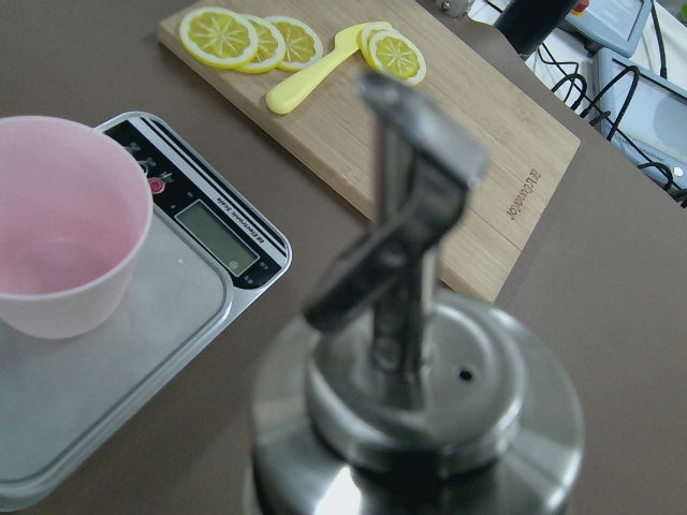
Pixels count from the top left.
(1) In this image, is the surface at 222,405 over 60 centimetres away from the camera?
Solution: No.
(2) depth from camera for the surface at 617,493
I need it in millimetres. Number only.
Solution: 362
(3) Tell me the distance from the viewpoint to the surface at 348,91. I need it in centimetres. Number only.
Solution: 40.8
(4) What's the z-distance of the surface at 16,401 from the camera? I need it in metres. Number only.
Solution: 0.222
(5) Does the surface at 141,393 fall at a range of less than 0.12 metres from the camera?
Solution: No.
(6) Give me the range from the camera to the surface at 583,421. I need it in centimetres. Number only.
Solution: 37.7
